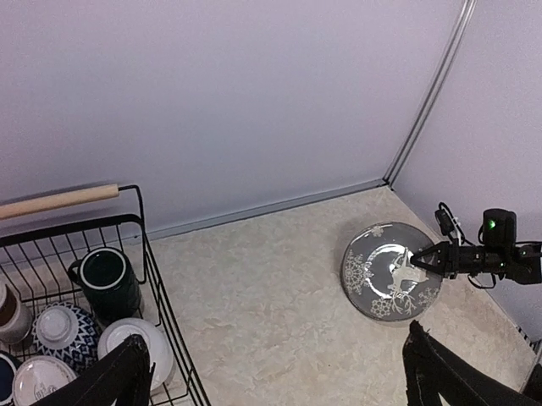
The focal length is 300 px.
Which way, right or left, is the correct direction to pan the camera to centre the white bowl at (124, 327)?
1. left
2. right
1
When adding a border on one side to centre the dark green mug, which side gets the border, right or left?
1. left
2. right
1
